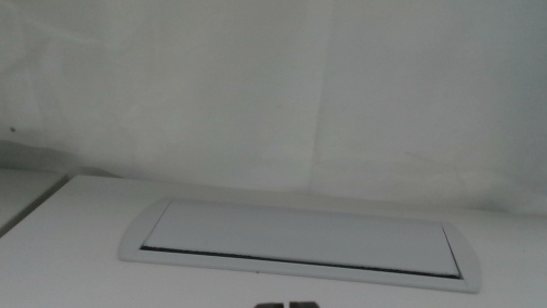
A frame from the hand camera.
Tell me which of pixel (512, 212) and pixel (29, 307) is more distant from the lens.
Pixel (512, 212).
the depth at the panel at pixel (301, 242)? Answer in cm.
47.7 centimeters.
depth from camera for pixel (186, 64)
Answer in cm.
53.1 centimeters.
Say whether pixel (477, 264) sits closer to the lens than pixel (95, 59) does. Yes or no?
Yes.
